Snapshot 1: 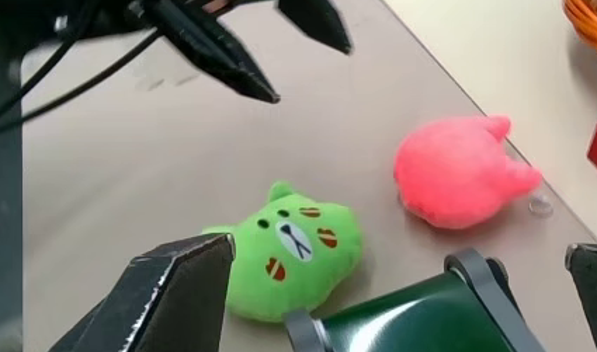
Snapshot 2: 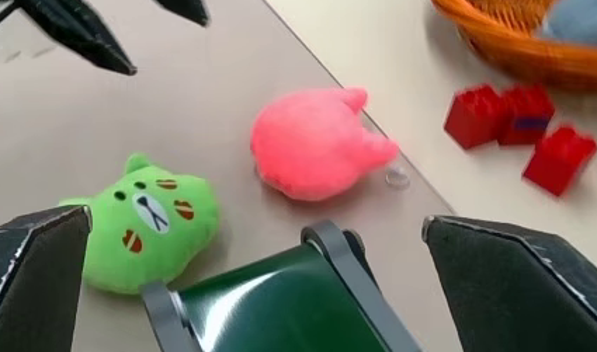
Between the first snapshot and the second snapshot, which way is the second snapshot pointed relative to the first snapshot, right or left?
right

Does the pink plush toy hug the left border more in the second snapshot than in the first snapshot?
yes

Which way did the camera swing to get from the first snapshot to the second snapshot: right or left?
right

